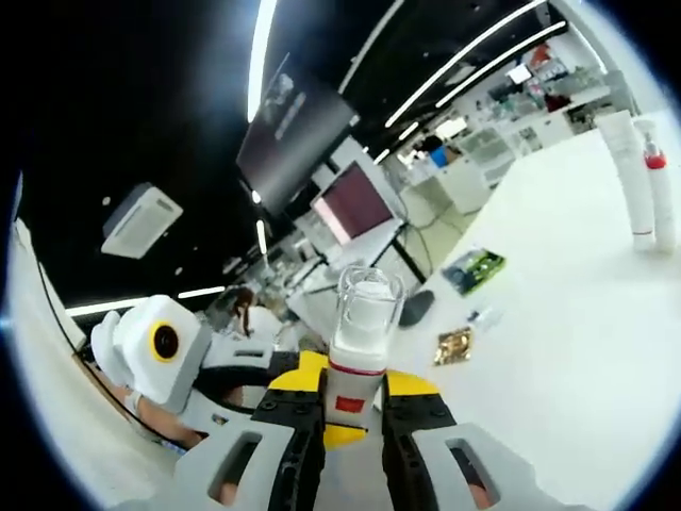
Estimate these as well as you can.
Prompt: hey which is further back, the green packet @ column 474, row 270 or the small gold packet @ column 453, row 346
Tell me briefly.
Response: The green packet is the farther one.

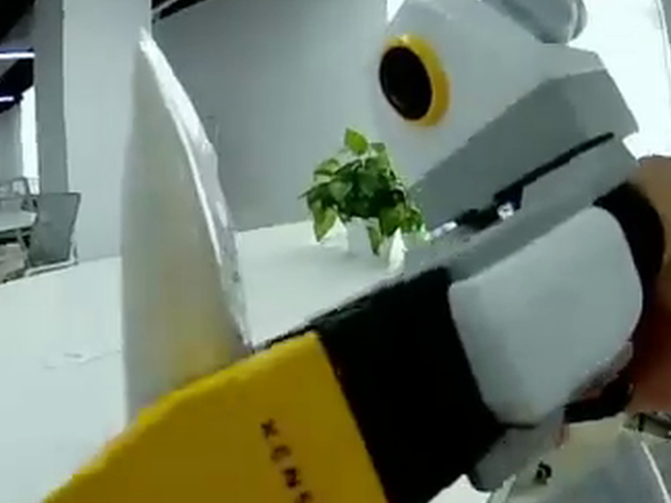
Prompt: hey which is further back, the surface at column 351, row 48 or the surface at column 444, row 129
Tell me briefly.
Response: The surface at column 351, row 48 is the farther one.

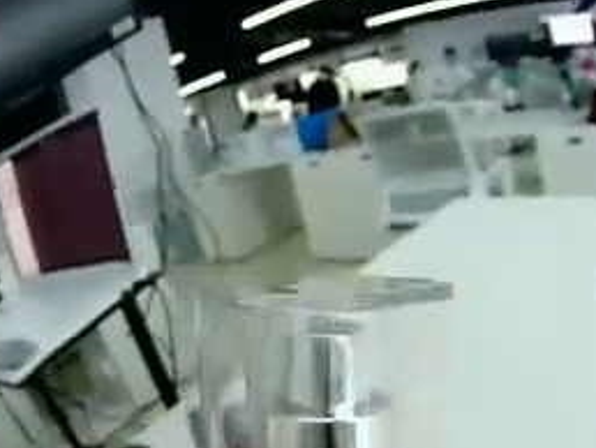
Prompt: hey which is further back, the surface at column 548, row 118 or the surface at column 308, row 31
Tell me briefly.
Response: The surface at column 308, row 31 is the farther one.

